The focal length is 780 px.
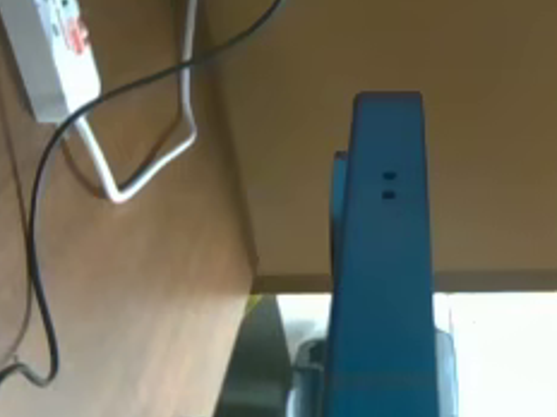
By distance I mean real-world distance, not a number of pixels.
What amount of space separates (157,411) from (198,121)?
31.2 cm

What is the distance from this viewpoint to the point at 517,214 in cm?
94.6

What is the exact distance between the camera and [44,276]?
1.733ft

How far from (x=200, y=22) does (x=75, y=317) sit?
42.5 centimetres

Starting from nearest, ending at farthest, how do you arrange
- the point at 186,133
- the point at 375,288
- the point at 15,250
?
the point at 375,288 < the point at 15,250 < the point at 186,133

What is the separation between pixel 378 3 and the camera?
0.847m

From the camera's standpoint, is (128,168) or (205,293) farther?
(205,293)

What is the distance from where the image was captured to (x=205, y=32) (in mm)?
897

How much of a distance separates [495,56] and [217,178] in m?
0.343

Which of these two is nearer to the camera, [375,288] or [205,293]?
[375,288]

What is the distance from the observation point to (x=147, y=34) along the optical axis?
732 mm

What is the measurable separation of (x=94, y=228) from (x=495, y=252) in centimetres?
56.4

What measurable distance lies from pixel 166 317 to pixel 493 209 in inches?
17.22

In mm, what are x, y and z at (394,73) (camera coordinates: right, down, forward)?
(135, -155, 883)

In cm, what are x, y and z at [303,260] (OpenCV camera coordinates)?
(3.7, 6.9, 104.9)

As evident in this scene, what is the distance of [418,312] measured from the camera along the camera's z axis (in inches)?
3.59

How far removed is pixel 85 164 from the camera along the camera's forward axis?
595 millimetres

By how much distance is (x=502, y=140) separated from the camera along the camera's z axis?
2.937ft

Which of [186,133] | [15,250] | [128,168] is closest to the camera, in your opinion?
[15,250]

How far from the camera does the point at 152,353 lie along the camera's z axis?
0.696 m

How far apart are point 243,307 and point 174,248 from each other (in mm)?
237

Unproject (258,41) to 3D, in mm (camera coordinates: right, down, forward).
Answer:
(-20, -190, 905)

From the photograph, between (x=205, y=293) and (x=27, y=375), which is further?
(x=205, y=293)
